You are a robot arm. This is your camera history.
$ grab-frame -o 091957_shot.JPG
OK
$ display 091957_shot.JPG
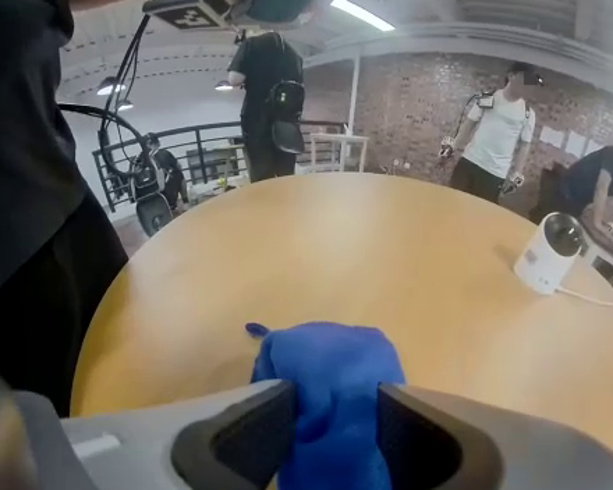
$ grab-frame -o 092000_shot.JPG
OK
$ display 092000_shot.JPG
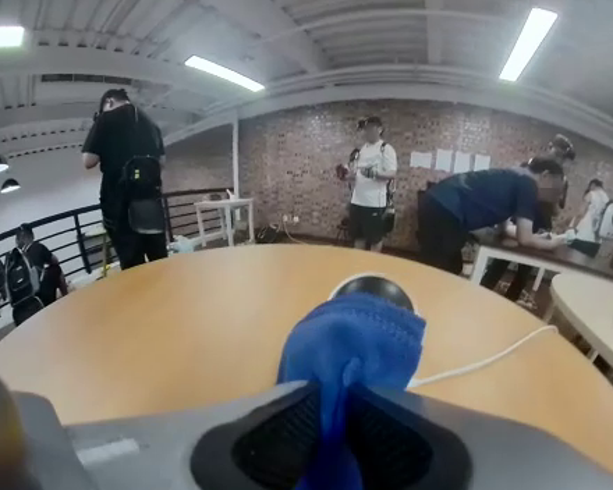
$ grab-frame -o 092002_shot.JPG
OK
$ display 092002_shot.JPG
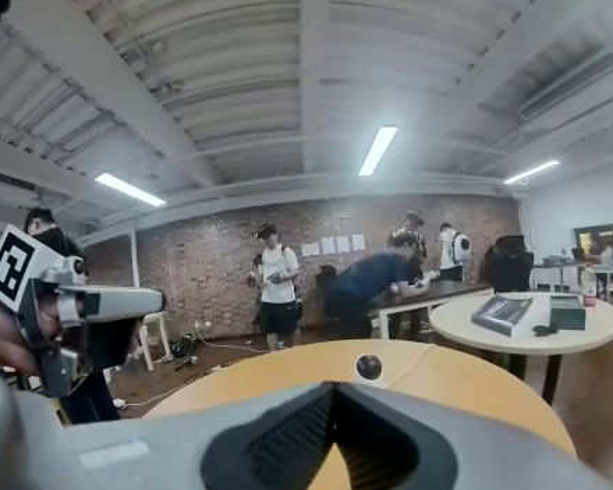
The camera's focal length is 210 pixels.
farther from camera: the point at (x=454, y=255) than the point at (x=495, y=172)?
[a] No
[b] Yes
[a] No
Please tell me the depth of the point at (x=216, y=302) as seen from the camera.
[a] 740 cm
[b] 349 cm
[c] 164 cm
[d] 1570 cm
[b] 349 cm
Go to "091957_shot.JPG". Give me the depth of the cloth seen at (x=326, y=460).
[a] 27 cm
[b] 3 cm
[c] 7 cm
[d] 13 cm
[c] 7 cm
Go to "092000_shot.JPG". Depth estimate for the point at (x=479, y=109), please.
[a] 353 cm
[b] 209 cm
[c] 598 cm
[b] 209 cm
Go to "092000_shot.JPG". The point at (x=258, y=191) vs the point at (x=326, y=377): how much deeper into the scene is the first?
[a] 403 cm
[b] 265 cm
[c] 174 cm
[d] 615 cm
[a] 403 cm
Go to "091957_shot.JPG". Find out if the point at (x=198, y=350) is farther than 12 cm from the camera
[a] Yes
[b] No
[a] Yes
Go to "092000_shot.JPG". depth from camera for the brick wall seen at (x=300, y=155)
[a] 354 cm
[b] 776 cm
[a] 354 cm
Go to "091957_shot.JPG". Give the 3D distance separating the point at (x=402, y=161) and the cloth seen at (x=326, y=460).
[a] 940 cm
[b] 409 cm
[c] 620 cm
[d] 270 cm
[b] 409 cm
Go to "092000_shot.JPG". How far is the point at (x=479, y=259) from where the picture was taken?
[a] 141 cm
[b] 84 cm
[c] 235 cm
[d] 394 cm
[b] 84 cm
